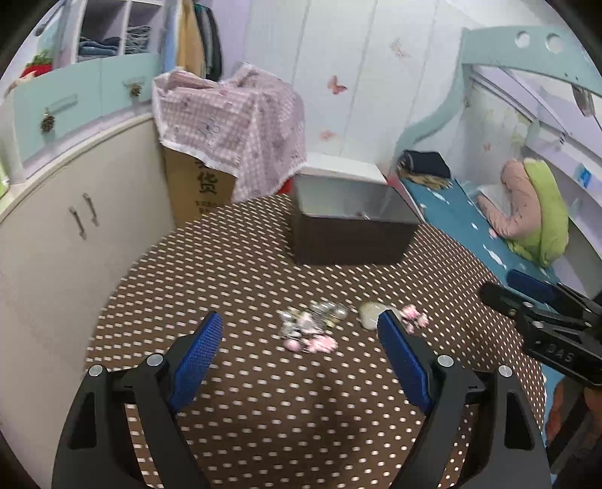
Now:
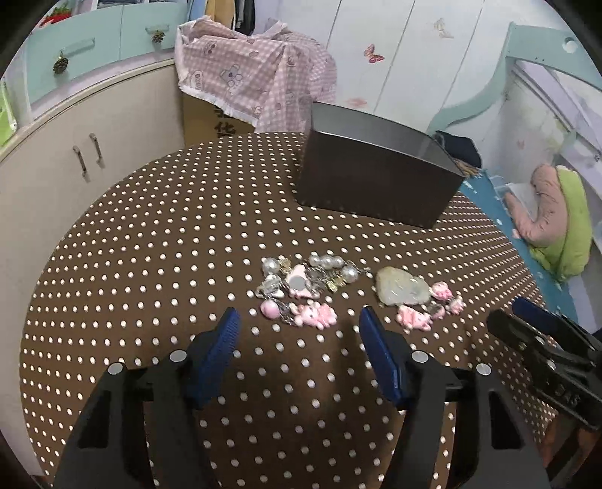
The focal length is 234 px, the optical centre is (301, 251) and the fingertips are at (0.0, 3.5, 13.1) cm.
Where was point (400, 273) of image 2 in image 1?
[376, 305]
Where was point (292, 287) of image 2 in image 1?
[303, 328]
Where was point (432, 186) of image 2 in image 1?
[393, 236]
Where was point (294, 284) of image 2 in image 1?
[304, 325]
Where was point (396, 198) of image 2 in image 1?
[366, 249]
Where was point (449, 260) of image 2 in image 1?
[415, 286]
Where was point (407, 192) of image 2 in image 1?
[374, 243]
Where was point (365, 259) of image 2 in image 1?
[349, 299]
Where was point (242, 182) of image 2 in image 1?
[248, 251]
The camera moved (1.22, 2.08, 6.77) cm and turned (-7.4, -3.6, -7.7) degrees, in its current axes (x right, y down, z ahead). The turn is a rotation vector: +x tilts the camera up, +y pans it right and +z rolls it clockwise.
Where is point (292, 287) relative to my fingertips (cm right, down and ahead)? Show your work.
Same point in image 1: (303, 328)
Lens distortion: small
Corrected for the turn = (303, 328) rotated by (7.4, 3.6, 7.7) degrees = (309, 296)
Disparity in x = 309 - 292 = 17 px
Pixels from centre = 309 - 301 = 8 px
Depth = (focal length * move right - pixels from centre * move ahead) / disparity = (234 * 1.22 - 8 * 6.77) / 17 = (285.48 - 54.16) / 17 = 231.32 / 17 = 13.6 cm
Right of the camera = (x - centre x) * depth / focal length = (292 - 301) * 13.6 / 234 = -0.5 cm
Down from the camera = (y - centre y) * depth / focal length = (287 - 251) * 13.6 / 234 = 2.1 cm
From the fingertips = (right, down, depth) - fingertips = (-0.5, 2.1, 13.6) - (0.0, 3.5, 13.1) = (-0.5, -1.4, 0.5) cm
If I closed now, would that point be between the fingertips? maybe
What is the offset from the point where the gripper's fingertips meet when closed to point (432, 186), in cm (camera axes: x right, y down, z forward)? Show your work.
Same point in image 1: (393, 236)
Lens distortion: too large to triangulate
Depth: about 17.1 cm
Right of the camera: about 11.2 cm
Down from the camera: about -5.6 cm
From the fingertips = (right, down, depth) - fingertips = (11.2, -5.6, 17.1) - (0.0, 3.5, 13.1) = (11.2, -9.1, 4.0) cm
If I closed now, would that point be between the fingertips? no
